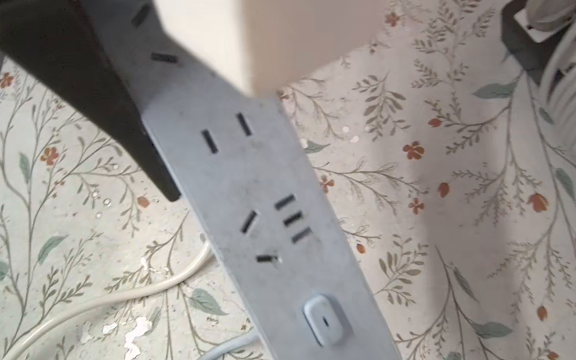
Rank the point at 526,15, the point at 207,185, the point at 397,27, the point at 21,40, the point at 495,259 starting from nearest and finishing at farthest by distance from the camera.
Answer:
the point at 21,40 → the point at 207,185 → the point at 495,259 → the point at 526,15 → the point at 397,27

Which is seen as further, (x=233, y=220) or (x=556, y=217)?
(x=556, y=217)

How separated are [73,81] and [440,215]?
26.6 centimetres

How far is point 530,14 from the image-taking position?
30.0cm

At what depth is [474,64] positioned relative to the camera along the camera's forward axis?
0.342 m

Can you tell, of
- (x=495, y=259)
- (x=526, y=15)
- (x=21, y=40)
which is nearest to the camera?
(x=21, y=40)

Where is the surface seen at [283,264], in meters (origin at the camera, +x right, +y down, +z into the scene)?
(-0.001, 0.026, 0.123)

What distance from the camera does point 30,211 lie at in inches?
13.64

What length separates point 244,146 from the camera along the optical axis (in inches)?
4.85

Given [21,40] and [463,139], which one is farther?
[463,139]

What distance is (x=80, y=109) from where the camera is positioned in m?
0.112

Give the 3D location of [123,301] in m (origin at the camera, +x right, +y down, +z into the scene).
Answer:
(-0.124, 0.087, 0.304)

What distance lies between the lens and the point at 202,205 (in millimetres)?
119

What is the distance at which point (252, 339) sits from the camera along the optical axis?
0.285m

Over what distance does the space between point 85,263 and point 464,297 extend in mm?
298

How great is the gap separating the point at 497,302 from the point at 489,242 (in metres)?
0.044

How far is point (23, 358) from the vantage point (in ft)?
0.998

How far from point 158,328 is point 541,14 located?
37.4 cm

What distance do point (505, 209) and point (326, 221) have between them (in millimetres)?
231

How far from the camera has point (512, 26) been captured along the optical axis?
316 mm

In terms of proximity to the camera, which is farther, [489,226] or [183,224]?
[183,224]

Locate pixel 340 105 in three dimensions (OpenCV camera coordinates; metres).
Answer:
(0.049, -0.061, 0.344)

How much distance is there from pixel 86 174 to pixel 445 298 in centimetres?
31.2
